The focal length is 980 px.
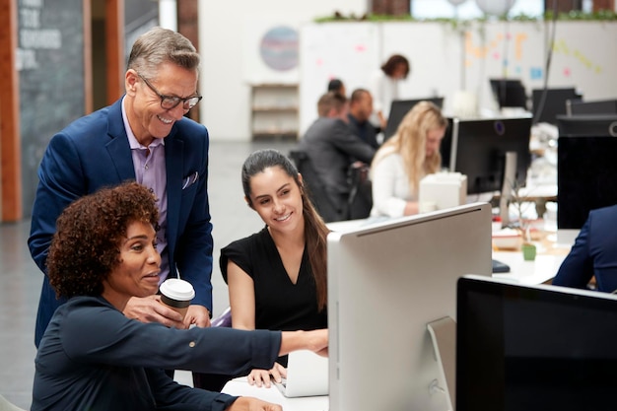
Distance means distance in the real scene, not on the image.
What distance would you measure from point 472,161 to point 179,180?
2.69m

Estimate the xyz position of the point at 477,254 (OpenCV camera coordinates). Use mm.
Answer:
(363, 106, 2105)

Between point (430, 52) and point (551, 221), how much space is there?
7567 mm

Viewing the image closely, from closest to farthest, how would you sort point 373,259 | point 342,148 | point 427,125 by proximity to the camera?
point 373,259 < point 427,125 < point 342,148

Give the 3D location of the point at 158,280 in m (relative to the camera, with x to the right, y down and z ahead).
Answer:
(-0.32, 0.16, 2.10)

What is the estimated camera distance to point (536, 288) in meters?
1.49

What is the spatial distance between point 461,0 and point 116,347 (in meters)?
11.3

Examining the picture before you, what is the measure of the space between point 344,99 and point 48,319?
6.13m

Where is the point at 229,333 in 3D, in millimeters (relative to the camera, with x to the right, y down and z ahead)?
(-158, 256, 1957)

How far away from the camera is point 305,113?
484 inches

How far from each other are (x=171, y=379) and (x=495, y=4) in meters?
9.06

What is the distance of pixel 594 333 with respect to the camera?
56.6 inches

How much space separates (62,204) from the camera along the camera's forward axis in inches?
102

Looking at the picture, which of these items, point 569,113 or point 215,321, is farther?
point 569,113

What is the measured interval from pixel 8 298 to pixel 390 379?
501 centimetres

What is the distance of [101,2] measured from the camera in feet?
53.4

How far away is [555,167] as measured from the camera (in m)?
6.98

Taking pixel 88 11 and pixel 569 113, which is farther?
pixel 88 11

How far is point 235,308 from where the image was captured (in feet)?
9.70

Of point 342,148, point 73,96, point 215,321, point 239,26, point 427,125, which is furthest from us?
point 239,26

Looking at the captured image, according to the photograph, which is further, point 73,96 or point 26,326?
point 73,96

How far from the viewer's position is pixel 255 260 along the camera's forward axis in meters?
2.98

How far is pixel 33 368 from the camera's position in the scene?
497 cm
